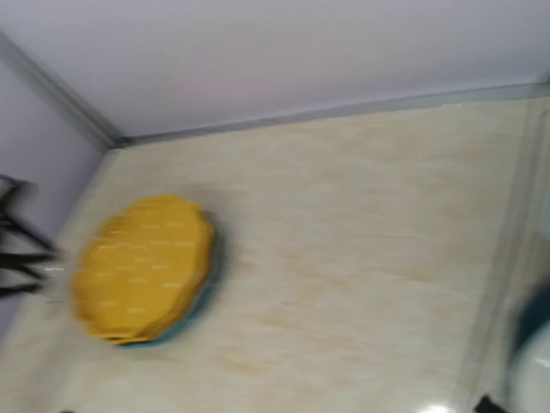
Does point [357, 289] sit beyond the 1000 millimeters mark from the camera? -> No
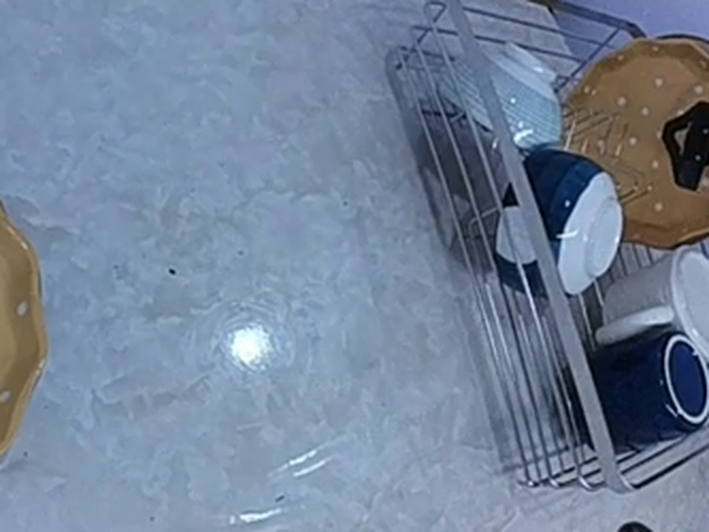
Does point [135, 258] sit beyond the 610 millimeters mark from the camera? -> No
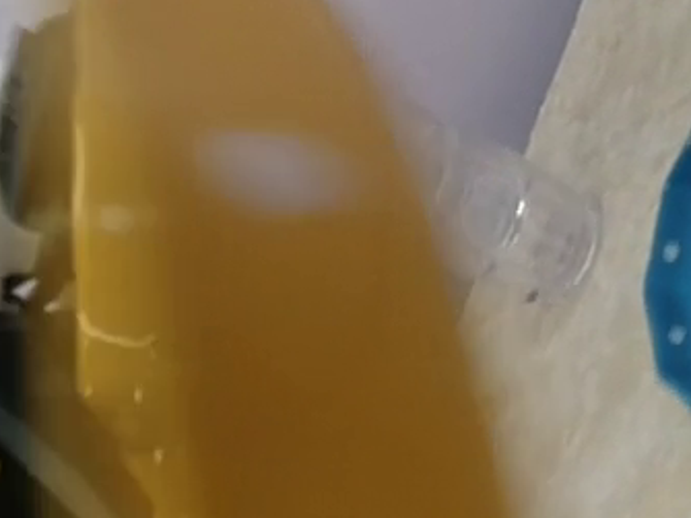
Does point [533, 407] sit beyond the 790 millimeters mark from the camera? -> No
